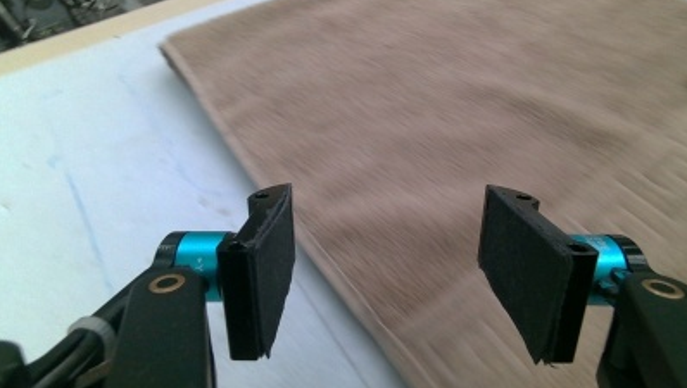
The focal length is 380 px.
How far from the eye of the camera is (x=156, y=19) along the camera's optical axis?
31.8 cm

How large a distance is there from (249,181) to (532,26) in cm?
25.0

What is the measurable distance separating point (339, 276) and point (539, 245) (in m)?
0.106

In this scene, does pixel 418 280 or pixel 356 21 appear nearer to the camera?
pixel 418 280

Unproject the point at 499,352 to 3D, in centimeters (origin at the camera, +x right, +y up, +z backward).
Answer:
(6.3, -6.4, -14.8)

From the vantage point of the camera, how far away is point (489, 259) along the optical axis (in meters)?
0.104

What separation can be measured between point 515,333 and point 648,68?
22.5cm

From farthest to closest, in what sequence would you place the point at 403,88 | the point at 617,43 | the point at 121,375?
the point at 617,43 > the point at 403,88 > the point at 121,375

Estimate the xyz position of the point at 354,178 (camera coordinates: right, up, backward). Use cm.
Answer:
(0.6, 0.8, -20.4)

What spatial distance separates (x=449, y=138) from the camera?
219mm

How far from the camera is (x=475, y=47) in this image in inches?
10.81

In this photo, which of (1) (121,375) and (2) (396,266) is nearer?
(1) (121,375)

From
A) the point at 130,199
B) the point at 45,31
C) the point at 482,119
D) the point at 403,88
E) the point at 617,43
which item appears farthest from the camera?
the point at 45,31

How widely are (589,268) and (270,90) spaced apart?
22.3cm

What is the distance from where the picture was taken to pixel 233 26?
0.295 metres

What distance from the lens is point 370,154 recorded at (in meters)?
0.214

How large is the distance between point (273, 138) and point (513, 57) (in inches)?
7.12

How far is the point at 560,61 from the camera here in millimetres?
261

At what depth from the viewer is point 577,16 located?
11.65 inches

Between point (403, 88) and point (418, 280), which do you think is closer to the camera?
point (418, 280)

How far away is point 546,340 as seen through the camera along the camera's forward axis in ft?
0.240

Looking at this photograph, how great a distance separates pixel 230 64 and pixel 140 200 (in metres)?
0.122

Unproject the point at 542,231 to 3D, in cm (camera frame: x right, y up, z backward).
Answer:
(4.2, -0.8, -7.8)
